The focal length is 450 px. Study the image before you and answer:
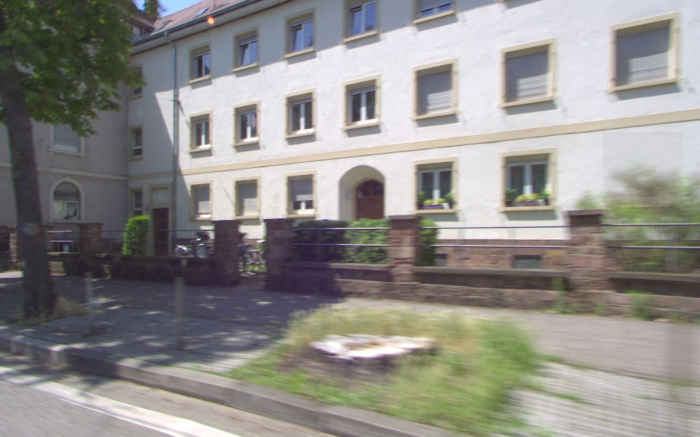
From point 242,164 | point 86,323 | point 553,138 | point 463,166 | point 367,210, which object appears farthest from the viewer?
point 242,164

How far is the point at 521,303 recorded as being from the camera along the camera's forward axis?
7617 mm

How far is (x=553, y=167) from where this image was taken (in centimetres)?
1304

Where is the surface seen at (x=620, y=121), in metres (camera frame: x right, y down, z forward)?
(7.05, -2.43, 12.30)

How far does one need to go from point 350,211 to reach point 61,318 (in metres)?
10.9

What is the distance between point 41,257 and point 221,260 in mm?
4213

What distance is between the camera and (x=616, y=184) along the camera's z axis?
489 inches

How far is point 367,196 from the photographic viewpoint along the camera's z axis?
16.6m

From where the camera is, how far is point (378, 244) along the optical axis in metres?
9.57

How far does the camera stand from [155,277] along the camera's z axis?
12.2 meters

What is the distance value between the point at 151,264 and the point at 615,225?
11007 mm

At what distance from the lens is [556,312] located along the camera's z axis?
7308mm

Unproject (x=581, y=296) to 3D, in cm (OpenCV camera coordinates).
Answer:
(361, 117, 724)

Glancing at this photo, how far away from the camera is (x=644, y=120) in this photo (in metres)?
12.1

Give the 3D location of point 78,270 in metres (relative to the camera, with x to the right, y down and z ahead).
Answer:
(-8.78, 1.61, 14.01)

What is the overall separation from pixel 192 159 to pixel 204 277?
34.1 feet

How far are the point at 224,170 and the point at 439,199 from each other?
954 centimetres

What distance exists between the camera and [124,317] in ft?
23.7

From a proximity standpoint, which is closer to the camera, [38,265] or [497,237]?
[38,265]

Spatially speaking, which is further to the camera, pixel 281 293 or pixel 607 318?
pixel 281 293

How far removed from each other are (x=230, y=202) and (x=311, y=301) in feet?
37.3

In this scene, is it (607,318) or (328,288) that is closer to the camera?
(607,318)

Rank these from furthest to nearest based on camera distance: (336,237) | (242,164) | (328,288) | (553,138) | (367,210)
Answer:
(242,164) → (367,210) → (553,138) → (336,237) → (328,288)
